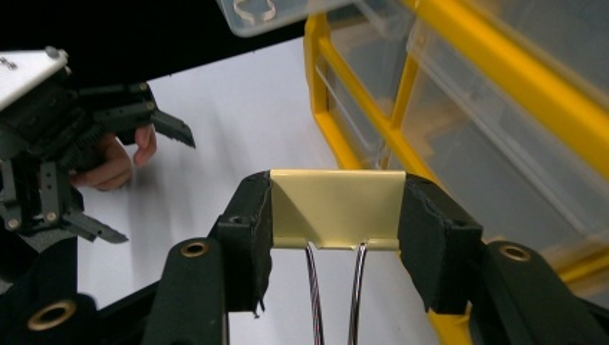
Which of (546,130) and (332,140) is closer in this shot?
(546,130)

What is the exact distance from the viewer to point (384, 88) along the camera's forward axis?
0.213 metres

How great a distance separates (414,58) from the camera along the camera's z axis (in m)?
0.155

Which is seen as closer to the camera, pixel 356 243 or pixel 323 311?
pixel 356 243

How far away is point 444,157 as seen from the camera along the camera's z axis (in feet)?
0.578

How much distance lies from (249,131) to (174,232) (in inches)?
5.69

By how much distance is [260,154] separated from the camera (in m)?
0.363

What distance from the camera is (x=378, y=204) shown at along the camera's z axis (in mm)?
85

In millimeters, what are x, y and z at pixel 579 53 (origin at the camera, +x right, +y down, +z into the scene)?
(87, -38, 98)

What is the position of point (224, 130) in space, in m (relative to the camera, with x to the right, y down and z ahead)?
(-0.098, -0.052, 0.385)

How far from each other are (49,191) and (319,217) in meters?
0.232

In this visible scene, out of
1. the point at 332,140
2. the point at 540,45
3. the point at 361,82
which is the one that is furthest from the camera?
the point at 332,140

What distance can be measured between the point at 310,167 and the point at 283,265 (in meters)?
0.112

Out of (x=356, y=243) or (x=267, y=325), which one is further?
(x=267, y=325)

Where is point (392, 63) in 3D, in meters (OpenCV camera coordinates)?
(0.055, -0.068, 0.194)

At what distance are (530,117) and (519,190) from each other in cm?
3.8

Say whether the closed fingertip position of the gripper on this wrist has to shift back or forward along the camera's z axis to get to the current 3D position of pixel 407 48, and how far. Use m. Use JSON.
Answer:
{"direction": "forward", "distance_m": 0.046}

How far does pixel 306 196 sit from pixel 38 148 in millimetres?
249

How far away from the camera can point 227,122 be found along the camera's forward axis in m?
0.392

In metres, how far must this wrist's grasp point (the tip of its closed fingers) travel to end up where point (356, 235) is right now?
0.029

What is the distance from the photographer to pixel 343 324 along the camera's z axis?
0.260 meters

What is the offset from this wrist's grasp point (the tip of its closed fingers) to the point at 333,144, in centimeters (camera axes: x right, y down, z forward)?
(2.3, -3.7, 22.4)

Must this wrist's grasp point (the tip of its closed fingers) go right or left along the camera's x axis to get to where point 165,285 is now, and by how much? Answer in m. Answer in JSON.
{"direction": "left", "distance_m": 0.033}

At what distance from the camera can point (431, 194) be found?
0.260 feet

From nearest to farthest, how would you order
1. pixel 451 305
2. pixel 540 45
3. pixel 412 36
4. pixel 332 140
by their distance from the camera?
1. pixel 451 305
2. pixel 540 45
3. pixel 412 36
4. pixel 332 140

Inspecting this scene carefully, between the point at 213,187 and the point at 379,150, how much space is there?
193 millimetres

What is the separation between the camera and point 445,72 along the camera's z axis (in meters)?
0.140
